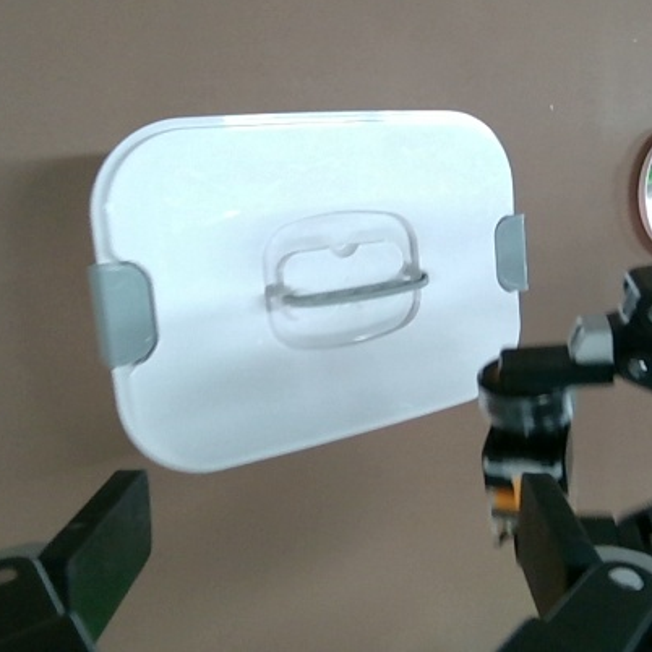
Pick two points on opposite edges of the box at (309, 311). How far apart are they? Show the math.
True size ≈ 23.8 cm
Opposite edges: (299, 113), (316, 444)
Size in the image = √((316 − 299)² + (444 − 113)²) = 331 px
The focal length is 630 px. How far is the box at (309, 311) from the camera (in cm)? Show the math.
Distance = focal length × true size ÷ size in the image = 630 × 23.8 ÷ 331 = 45.3 cm
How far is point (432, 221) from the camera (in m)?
0.49
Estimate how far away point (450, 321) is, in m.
0.51
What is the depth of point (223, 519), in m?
0.59
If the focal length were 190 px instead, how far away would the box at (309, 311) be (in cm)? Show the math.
Distance = focal length × true size ÷ size in the image = 190 × 23.8 ÷ 331 = 13.7 cm
